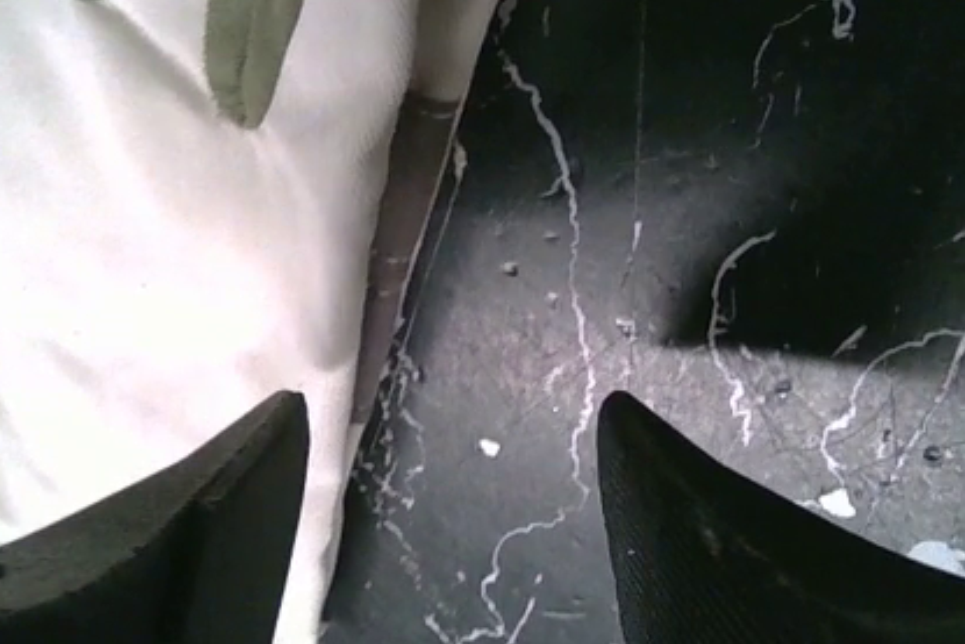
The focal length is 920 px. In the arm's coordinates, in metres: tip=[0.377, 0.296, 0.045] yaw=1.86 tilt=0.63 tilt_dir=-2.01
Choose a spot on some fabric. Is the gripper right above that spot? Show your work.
Fabric: at (66, 270)
Spot straight below the gripper: (524, 339)
Gap right in the picture ≈ -0.090 m
Gap up in the picture ≈ 0.005 m
Picture right, in the arm's axes = (cos(yaw), sin(yaw)) = (cos(1.86), sin(1.86)) = (-0.285, 0.958)
Picture up, in the arm's axes = (-sin(yaw), cos(yaw)) = (-0.958, -0.285)
Move = gap right × picture right + gap up × picture up = -0.090 × (-0.285, 0.958) + 0.005 × (-0.958, -0.285) = (0.021, -0.088) m
Goal = tip + move = (0.377, 0.296) + (0.021, -0.088) = (0.398, 0.208) m
Distance to move = √(0.021² + (-0.088)²) = 0.090 m
Lined up (within 0.02 m)? 0.090 ≥ 0.02, so no
